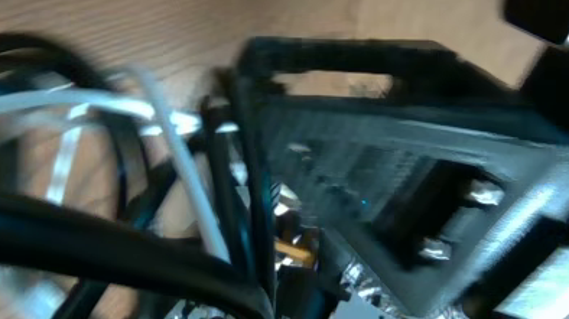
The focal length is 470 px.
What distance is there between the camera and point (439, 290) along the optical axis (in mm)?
133

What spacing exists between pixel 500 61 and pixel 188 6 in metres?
0.635

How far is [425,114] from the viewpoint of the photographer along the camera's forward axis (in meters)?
0.117

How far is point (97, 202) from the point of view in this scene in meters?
0.331

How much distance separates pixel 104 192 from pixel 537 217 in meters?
0.289

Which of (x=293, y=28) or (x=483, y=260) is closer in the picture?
(x=483, y=260)

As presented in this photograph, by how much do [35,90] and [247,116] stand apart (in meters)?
0.188

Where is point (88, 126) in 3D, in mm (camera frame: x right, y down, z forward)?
(-128, -22, 301)

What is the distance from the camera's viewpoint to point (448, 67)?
165 millimetres

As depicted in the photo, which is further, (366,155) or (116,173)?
(116,173)

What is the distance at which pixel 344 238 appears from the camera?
134 mm

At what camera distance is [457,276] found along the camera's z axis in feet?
0.431

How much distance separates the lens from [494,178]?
12.1 cm

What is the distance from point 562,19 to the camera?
14.3 centimetres

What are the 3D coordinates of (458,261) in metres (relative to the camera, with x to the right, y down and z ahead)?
(0.048, 0.028, 0.130)

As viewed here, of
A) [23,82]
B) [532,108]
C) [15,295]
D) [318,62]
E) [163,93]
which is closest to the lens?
[532,108]

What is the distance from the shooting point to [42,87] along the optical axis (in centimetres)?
25.7

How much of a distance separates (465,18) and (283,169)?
31.12 inches

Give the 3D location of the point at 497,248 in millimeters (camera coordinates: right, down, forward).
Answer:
(57, 24, 129)

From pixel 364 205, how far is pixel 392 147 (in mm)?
18

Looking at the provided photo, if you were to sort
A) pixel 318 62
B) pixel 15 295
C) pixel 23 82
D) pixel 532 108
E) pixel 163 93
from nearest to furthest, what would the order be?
1. pixel 532 108
2. pixel 318 62
3. pixel 23 82
4. pixel 15 295
5. pixel 163 93

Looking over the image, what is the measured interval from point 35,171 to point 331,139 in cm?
21.6
